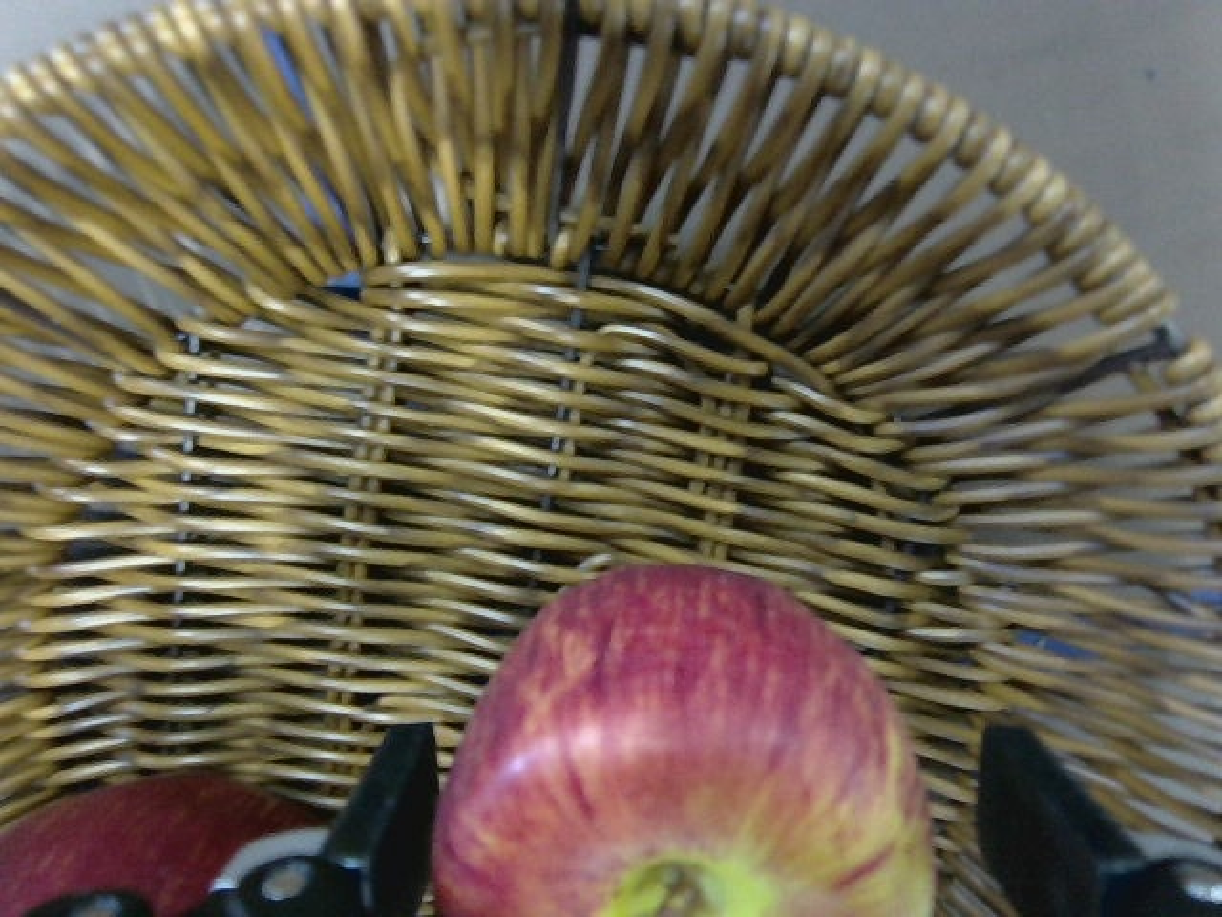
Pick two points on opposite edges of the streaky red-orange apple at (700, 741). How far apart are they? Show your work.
Real size ~ 6.2 cm
Opposite edges: (463, 741), (909, 741)
Apparent size = 909 - 463 = 446 px
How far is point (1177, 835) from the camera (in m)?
0.157
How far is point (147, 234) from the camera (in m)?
0.143
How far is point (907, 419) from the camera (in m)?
0.165
